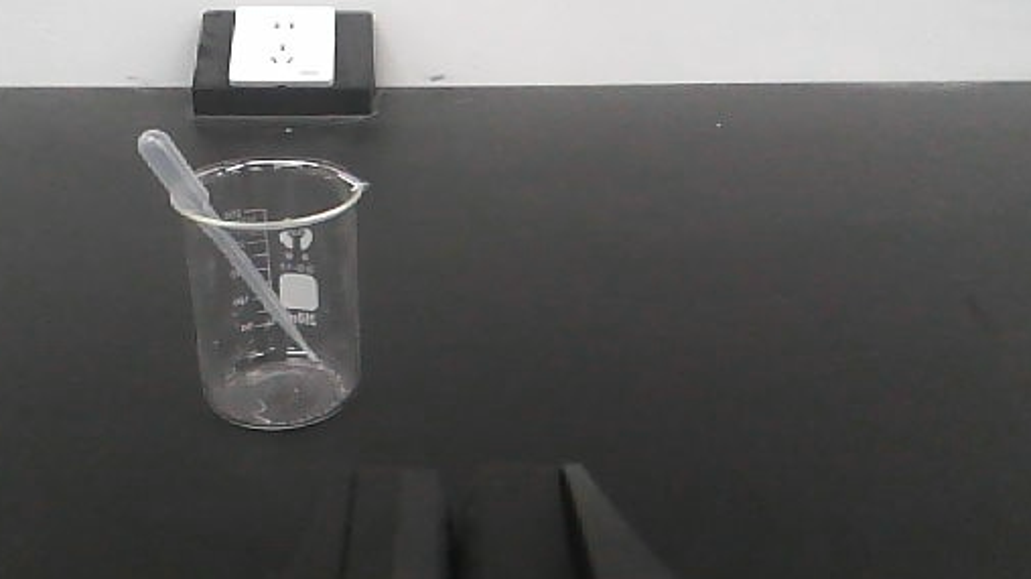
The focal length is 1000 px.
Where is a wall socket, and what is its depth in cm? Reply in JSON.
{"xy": [283, 43], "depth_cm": 85.2}
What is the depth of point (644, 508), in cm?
37.3
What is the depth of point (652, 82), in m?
0.927
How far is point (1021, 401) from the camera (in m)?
0.441
